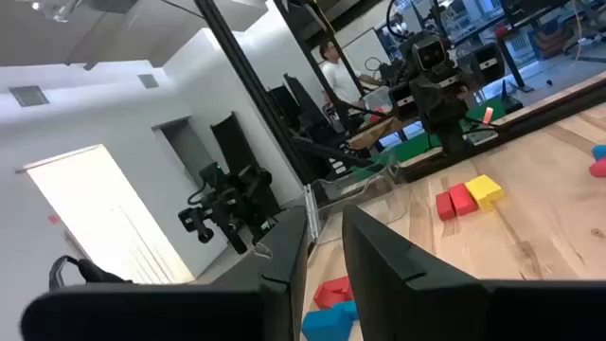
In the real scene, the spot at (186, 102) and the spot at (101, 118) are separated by 1.2 m, point to point.
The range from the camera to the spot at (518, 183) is 0.5 m.
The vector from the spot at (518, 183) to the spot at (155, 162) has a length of 4.2 m.
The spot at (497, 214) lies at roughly 0.4 m from the camera.
